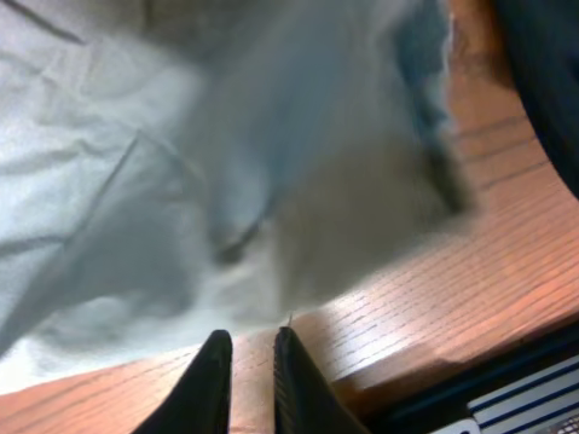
Q: Looking at this photo, is point 180,32 or point 435,144 farther from where the picture was taken?
A: Point 435,144
Q: Depth to point 164,247, please.
A: 18.2cm
Q: From where this photo was taken, how far away is point 467,97?
A: 18.1cm
